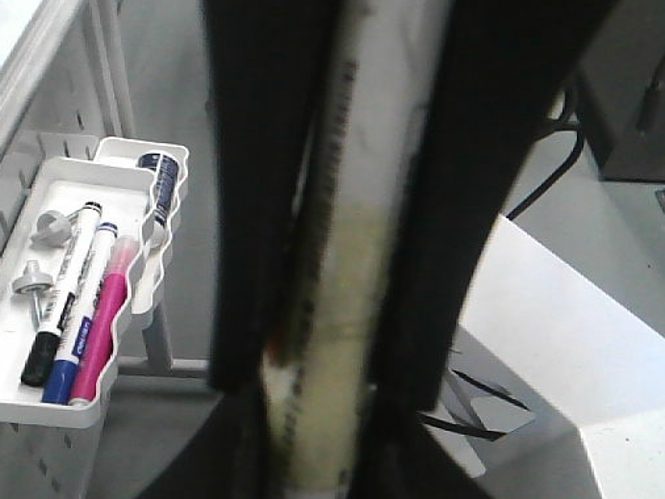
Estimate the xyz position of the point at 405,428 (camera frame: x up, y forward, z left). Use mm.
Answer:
(-24, 90, -10)

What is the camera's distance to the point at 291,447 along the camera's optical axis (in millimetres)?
96

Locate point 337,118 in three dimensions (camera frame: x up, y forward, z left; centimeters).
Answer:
(1.6, 8.1, -0.1)

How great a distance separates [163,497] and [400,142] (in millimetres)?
50

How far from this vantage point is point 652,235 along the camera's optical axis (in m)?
1.602

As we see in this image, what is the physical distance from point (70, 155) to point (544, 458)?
45.2cm

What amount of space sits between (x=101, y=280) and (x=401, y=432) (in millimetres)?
397

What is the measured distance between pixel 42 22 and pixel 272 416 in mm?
343

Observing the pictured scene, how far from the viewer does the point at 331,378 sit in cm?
9.5

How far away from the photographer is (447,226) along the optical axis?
8.7cm

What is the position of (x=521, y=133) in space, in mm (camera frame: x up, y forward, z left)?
(15, 85, -25)

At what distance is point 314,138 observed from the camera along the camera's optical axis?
8.2 centimetres

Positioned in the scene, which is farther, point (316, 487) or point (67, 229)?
point (67, 229)

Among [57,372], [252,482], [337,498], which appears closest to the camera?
[252,482]

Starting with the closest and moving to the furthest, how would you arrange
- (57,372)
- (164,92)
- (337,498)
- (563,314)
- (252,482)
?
(252,482) < (337,498) < (57,372) < (563,314) < (164,92)

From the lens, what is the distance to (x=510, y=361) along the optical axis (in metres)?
0.436

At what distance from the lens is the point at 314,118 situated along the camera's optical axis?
0.082m

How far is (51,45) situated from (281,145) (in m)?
0.332

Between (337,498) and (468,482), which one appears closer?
(468,482)

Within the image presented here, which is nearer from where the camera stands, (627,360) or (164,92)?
(627,360)

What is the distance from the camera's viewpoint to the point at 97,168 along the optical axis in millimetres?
509

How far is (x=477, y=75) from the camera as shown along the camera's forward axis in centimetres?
8.2
